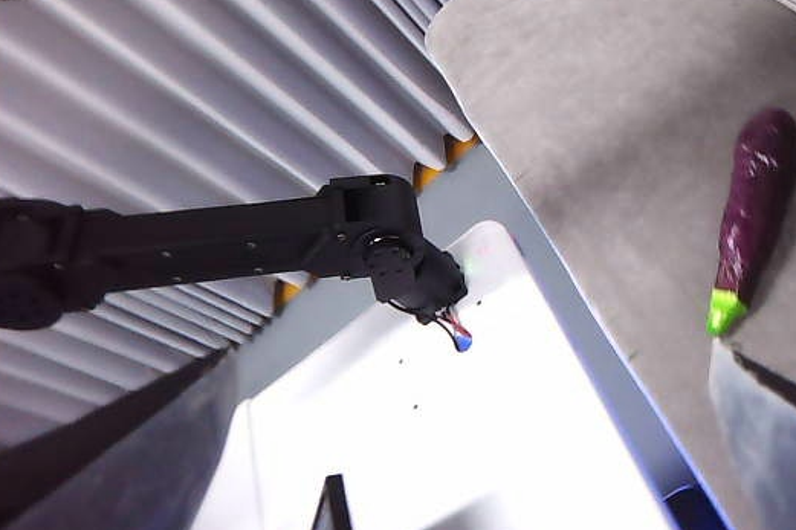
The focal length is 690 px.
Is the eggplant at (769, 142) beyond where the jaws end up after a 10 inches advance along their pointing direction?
yep
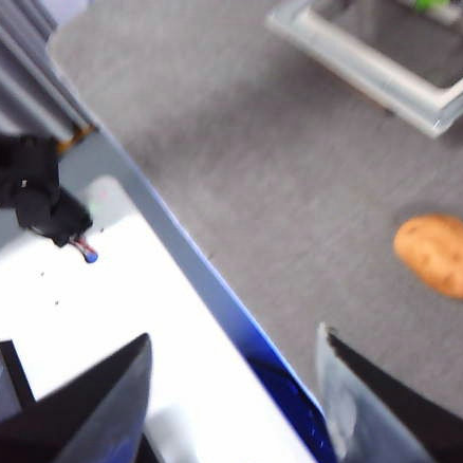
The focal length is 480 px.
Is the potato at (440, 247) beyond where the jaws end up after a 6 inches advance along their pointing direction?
yep
